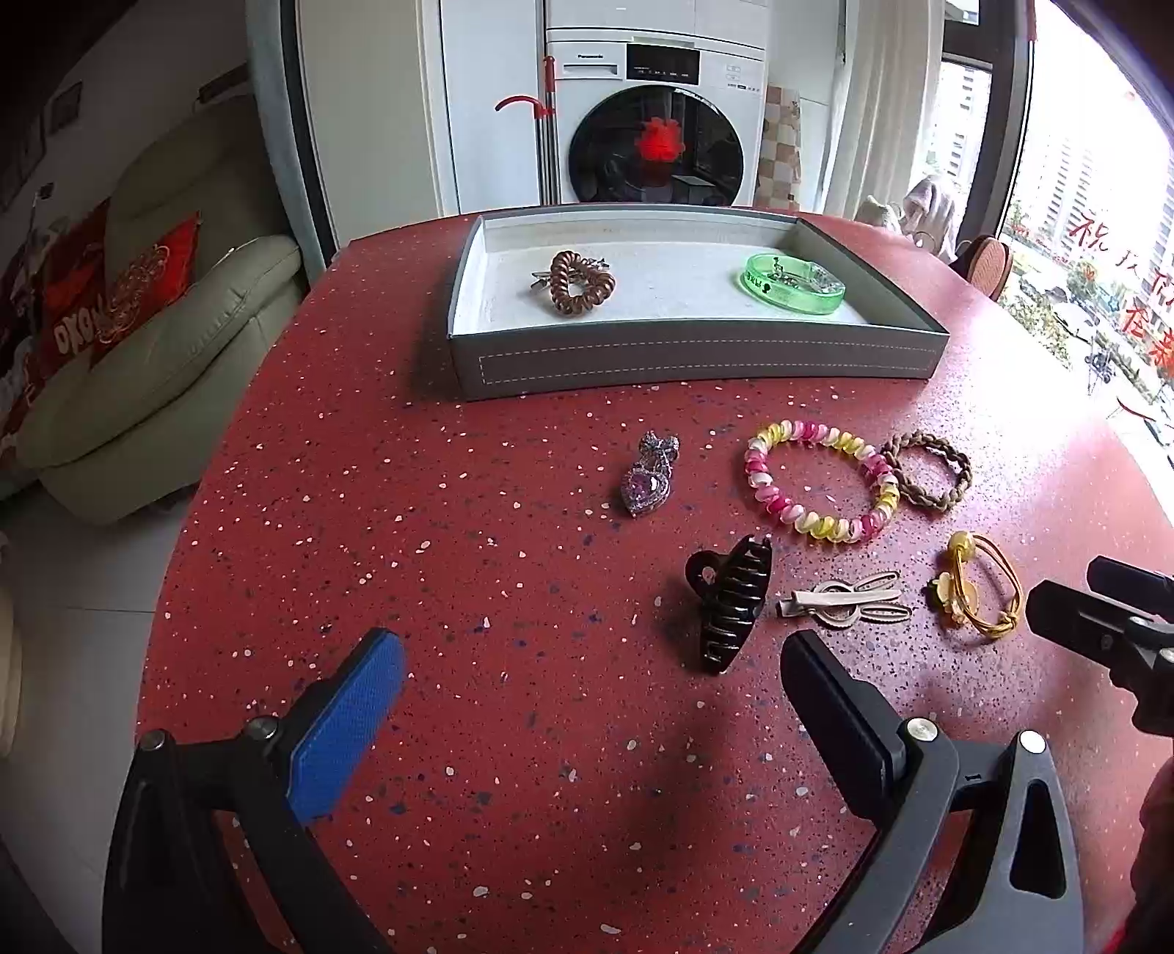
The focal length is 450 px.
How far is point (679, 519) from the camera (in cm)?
16.5
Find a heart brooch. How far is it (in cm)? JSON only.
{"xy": [648, 478], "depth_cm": 16.5}
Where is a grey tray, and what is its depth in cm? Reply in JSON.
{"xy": [690, 360], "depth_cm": 20.6}
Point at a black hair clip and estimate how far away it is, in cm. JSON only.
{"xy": [728, 601], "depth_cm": 12.4}
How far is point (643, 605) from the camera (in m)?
0.14
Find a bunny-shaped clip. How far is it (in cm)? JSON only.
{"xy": [843, 601], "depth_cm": 13.7}
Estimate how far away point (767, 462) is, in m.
0.18
